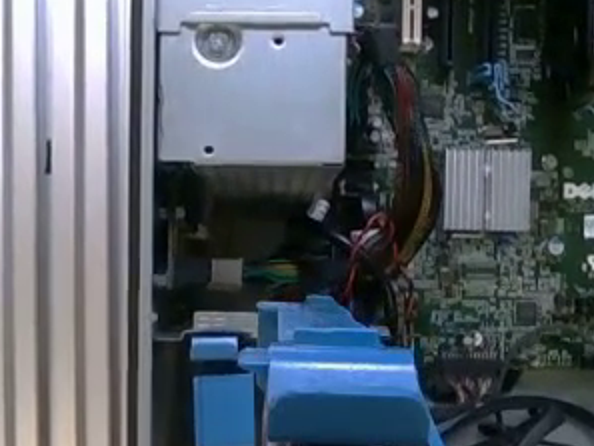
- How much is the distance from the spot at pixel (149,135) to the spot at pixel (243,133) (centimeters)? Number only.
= 3.1
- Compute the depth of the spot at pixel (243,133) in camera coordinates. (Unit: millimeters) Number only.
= 268
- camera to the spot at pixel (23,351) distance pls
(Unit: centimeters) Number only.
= 41.5
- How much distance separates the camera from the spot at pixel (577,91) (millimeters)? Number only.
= 370
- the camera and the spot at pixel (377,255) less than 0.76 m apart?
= yes
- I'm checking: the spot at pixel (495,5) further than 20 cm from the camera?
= yes
